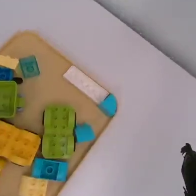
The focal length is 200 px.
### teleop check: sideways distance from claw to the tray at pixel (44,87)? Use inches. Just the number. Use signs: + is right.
-3.5

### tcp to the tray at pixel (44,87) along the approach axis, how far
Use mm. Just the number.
286

